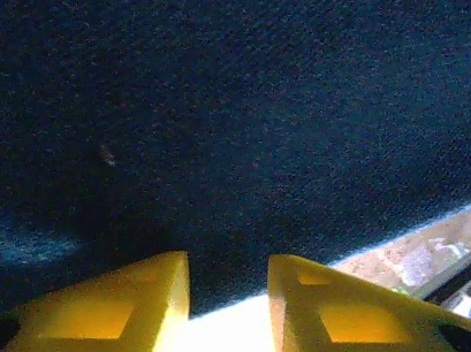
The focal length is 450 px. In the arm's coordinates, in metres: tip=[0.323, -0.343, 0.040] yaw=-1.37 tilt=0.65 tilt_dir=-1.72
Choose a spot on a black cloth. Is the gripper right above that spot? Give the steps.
Black cloth: at (317, 43)
Spot straight below the gripper: (214, 260)
Offset right in the image ~ 0.036 m
Offset up in the image ~ 0.036 m
Image right, in the arm's axes = (cos(yaw), sin(yaw)) = (cos(-1.37), sin(-1.37)) = (0.199, -0.980)
Image up, in the arm's axes = (-sin(yaw), cos(yaw)) = (0.980, 0.199)
Move = offset right * image right + offset up * image up = 0.036 * (0.199, -0.980) + 0.036 * (0.980, 0.199) = (0.042, -0.028) m
New position = tip + move = (0.323, -0.343) + (0.042, -0.028) = (0.365, -0.371) m
Length of the move = sqrt(0.042**2 + (-0.028)**2) = 0.050 m
Lined up (within 0.02 m)? 0.050 >= 0.02, so no
